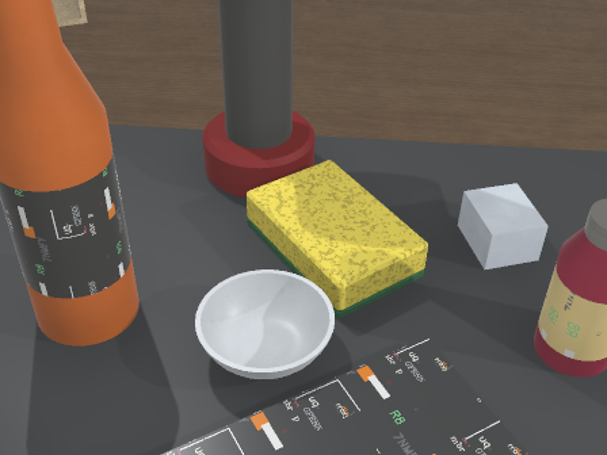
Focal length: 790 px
distance camera to the bottle at pixel (49, 146):
38.3 centimetres
the spot at (409, 119) camera range:
204.8 centimetres
spatial distance the bottle at pixel (49, 146) to the bowl at pixel (264, 322):
16.9 centimetres
the spot at (598, 218) / the spot at (129, 446) distance:
27.3 centimetres
farther from lens, the spot at (598, 218) or the sponge at pixel (336, 236):
the sponge at pixel (336, 236)
